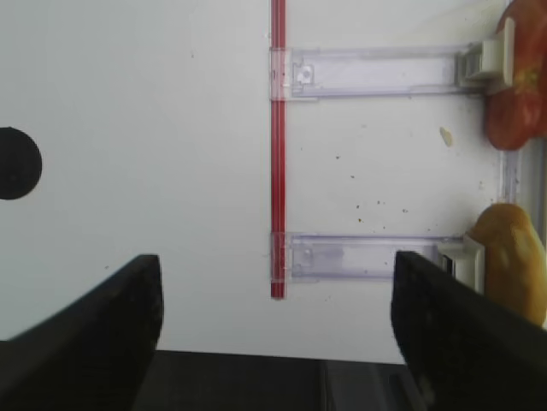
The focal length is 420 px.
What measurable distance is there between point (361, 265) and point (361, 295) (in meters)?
0.024

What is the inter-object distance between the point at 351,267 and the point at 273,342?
8.7 centimetres

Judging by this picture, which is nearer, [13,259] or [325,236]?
[325,236]

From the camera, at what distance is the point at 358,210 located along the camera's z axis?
1.037 ft

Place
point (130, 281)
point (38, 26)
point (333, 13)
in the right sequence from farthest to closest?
point (38, 26)
point (333, 13)
point (130, 281)

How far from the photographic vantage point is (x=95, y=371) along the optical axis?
0.080 meters

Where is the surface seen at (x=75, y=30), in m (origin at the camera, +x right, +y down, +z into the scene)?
(-0.155, -0.121, 0.329)

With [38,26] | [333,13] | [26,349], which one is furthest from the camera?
[38,26]

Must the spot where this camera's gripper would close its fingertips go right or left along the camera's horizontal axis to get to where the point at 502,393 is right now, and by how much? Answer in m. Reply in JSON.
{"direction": "right", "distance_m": 0.035}

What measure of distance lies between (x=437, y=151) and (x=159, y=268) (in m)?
0.245

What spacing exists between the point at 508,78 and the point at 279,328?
23.5 cm

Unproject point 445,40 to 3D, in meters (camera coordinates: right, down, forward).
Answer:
(0.121, -0.102, 0.298)

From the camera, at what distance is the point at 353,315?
32.3 centimetres

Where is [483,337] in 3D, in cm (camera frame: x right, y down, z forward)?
(3.6, 2.6, 7.3)

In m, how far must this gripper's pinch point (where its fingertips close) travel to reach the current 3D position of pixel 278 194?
0.201

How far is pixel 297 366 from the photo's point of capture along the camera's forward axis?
30.81 inches

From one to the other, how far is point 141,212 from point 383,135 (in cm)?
19.7

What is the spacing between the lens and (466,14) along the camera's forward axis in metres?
0.295

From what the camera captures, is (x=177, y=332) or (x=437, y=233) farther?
(x=177, y=332)

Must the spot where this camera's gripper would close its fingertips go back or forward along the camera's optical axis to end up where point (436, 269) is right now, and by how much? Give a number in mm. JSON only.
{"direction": "back", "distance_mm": 17}

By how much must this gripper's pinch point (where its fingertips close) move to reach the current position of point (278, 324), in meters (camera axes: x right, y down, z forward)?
(0.002, 0.081, 0.209)

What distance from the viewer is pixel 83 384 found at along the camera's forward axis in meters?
0.075

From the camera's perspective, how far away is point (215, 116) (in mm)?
322

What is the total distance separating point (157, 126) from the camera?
12.91 inches

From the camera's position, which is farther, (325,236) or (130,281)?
(325,236)

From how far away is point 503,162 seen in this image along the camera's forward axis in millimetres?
302

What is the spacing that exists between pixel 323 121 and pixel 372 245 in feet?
0.329
